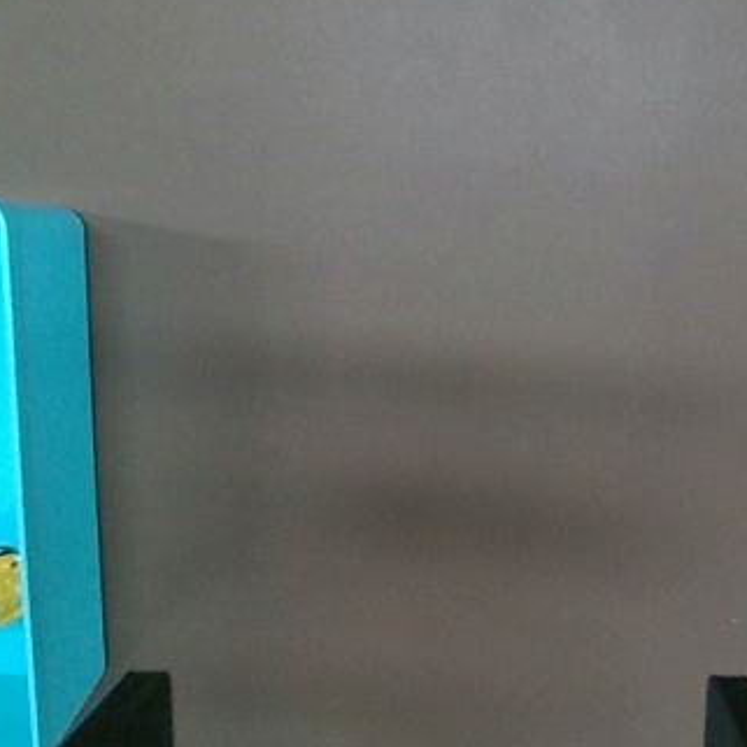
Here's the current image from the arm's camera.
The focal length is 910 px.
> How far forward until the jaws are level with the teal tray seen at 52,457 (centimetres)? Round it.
32 centimetres
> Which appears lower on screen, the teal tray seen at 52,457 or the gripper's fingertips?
the gripper's fingertips
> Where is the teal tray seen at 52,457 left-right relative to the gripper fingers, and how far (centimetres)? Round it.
left by 23 centimetres
